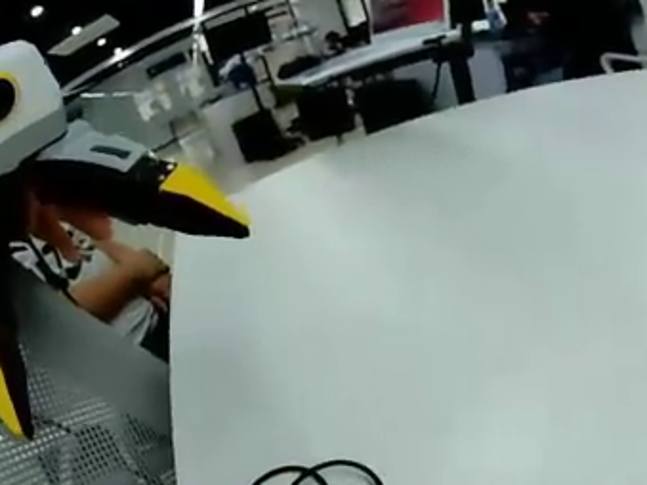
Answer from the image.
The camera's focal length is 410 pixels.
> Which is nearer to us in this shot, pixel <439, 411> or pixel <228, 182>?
Pixel <439, 411>.
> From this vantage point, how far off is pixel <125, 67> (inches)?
174.2 inches.
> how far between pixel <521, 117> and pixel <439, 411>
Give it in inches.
17.1 inches.
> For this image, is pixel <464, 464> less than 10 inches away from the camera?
Yes.
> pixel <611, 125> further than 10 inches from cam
Yes.
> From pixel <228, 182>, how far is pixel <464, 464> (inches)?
128.7 inches.
